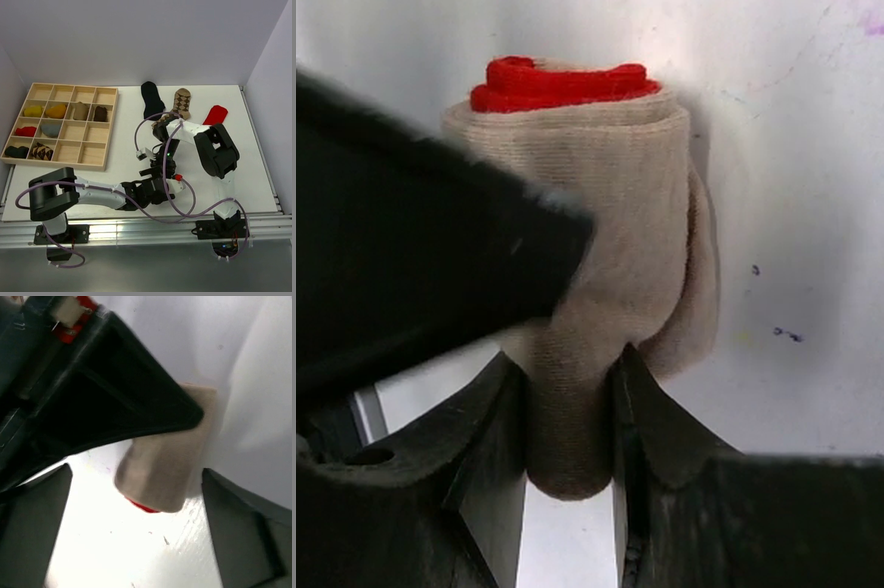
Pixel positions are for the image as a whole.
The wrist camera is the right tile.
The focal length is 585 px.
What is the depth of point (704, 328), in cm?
13.7
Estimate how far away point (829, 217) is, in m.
0.11
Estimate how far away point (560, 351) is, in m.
0.11
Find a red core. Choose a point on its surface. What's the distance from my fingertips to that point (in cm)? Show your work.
Where the fingertips would meet: at (573, 349), depth ≈ 14.9 cm
Red core: at (561, 83), depth ≈ 10.1 cm
Forward = object depth − fingertip depth = 10.1 − 14.9 = -4.8 cm
Right of the fingertips ≈ 0.0 cm
Down from the fingertips ≈ -5.2 cm
Total distance = √(forward² + right² + down²) = √((-4.8)² + 0.0² + (-5.2)²) = 7.1 cm
